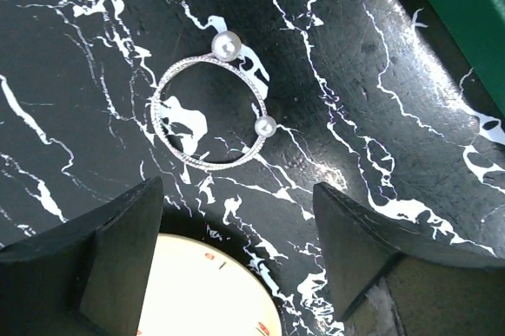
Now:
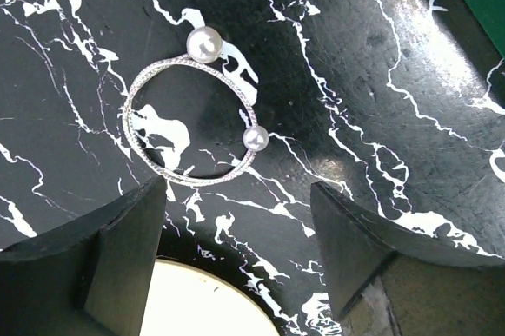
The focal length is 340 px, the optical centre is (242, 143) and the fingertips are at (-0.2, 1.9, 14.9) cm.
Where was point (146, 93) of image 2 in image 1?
[172, 86]
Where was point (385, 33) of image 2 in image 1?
[376, 43]
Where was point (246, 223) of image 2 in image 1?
[251, 206]
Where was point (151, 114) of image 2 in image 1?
[175, 104]
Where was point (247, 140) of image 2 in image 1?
[258, 128]
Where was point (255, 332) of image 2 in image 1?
[255, 310]
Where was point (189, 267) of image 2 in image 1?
[199, 243]
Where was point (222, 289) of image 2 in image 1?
[228, 266]
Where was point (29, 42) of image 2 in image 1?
[74, 38]
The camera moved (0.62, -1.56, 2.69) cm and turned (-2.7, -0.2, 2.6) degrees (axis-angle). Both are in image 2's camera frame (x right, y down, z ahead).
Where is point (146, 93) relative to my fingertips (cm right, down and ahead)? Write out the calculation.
Match in image 1: (172, 86)
Lens distortion: small
With the camera's turn undone = (172, 86) rotated by (2.7, 0.2, -2.6) degrees = (170, 73)
Shift in x = 170 − 146 = 24 px
Pixels from centre = 170 − 242 = -72 px
Depth = (focal length × move right − pixels from centre × move ahead) ÷ shift = (340 × 0.62 − (-72) × 2.69) ÷ 24 = (210.8 − (-193.68)) ÷ 24 = 404.48 ÷ 24 = 16.9 cm
Right of the camera = (x − centre x) × depth ÷ focal length = (146 − 242) × 16.9 ÷ 340 = -4.8 cm
Down from the camera = (y − centre y) × depth ÷ focal length = (93 − 143) × 16.9 ÷ 340 = -2.5 cm
From the fingertips = (right, down, depth) − fingertips = (-4.8, -2.5, 16.9) − (-0.2, 1.9, 14.9) = (-4.6, -4.4, 2.0) cm
Between the fingers? no
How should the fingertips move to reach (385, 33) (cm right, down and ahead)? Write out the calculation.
Match in image 1: (376, 43)
Lens distortion: small
With the camera's turn undone = (376, 43) rotated by (2.7, 0.2, -2.6) degrees = (374, 19)
Shift in y = 19 − 33 = -14 px
Pixels from centre = 19 − 143 = -124 px
Depth = (focal length × move down − pixels from centre × move ahead) ÷ shift = (340 × (-1.56) − (-124) × 2.69) ÷ (-14) = (-530.4 − (-333.56)) ÷ (-14) = -196.84 ÷ (-14) = 14.1 cm
Right of the camera = (x − centre x) × depth ÷ focal length = (385 − 242) × 14.1 ÷ 340 = 5.9 cm
Down from the camera = (y − centre y) × depth ÷ focal length = (33 − 143) × 14.1 ÷ 340 = -4.6 cm
From the fingertips = (right, down, depth) − fingertips = (5.9, -4.6, 14.1) − (-0.2, 1.9, 14.9) = (6.1, -6.5, -0.8) cm
Between the fingers? no
